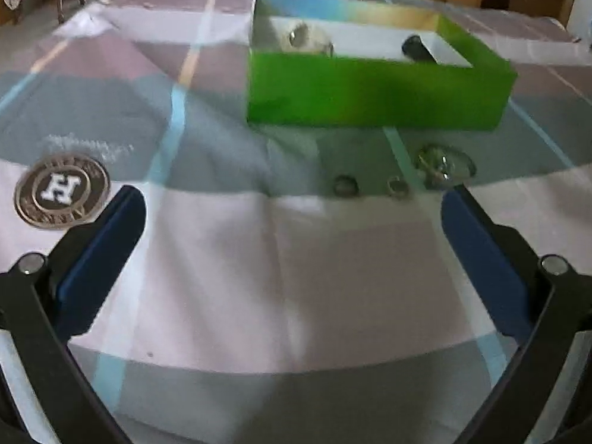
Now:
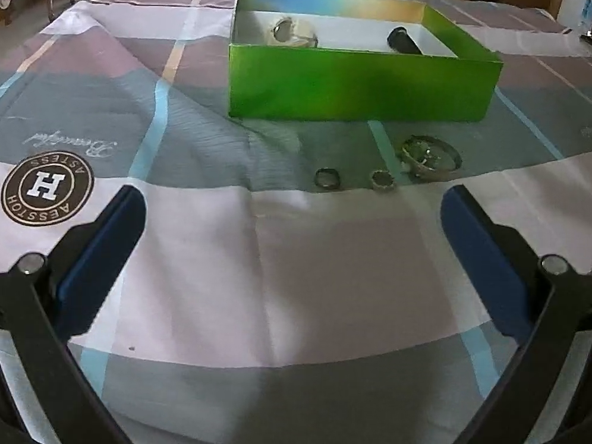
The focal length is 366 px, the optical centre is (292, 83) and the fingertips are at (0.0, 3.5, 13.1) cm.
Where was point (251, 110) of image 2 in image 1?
[266, 116]
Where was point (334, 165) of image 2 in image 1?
[352, 172]
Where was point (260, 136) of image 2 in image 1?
[277, 142]
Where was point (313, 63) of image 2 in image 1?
[328, 70]
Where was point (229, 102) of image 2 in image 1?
[247, 108]
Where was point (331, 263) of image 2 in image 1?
[348, 269]
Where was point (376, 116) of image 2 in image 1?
[392, 123]
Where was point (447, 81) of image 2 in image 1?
[461, 89]
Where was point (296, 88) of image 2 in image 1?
[311, 95]
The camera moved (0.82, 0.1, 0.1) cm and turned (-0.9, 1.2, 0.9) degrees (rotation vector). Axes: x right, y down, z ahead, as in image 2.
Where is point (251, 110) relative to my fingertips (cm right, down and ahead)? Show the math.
In image 1: (266, 116)
Lens distortion: small
Corrected for the turn = (266, 116) rotated by (0.9, -1.2, -0.9) degrees = (259, 111)
Parallax in x = 259 - 251 = 8 px, too small to triangulate
Estimated depth ~ 32.9 cm
Right of the camera = (x - centre x) * depth / focal length = (251 - 292) * 32.9 / 366 = -3.7 cm
Down from the camera = (y - centre y) * depth / focal length = (110 - 83) * 32.9 / 366 = 2.4 cm
From the fingertips = (right, down, depth) - fingertips = (-3.7, 2.4, 32.9) - (0.0, 3.5, 13.1) = (-3.7, -1.1, 19.8) cm
Would closing now pinch that exact spot? no
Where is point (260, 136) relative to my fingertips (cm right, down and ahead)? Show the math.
In image 1: (277, 142)
Lens distortion: small
Corrected for the turn = (277, 142) rotated by (0.9, -1.2, -0.9) degrees = (270, 136)
Parallax in x = 270 - 260 = 10 px
Pixels from centre = 270 - 292 = -22 px
Depth = (focal length * move right - pixels from centre * move ahead) / parallax = (366 * 0.82 - (-22) * 0.1) / 10 = (300.12 - (-2.2)) / 10 = 302.32 / 10 = 30.2 cm
Right of the camera = (x - centre x) * depth / focal length = (260 - 292) * 30.2 / 366 = -2.6 cm
Down from the camera = (y - centre y) * depth / focal length = (136 - 83) * 30.2 / 366 = 4.4 cm
From the fingertips = (right, down, depth) - fingertips = (-2.6, 4.4, 30.2) - (0.0, 3.5, 13.1) = (-2.6, 0.9, 17.1) cm
Would closing now pinch that exact spot? no
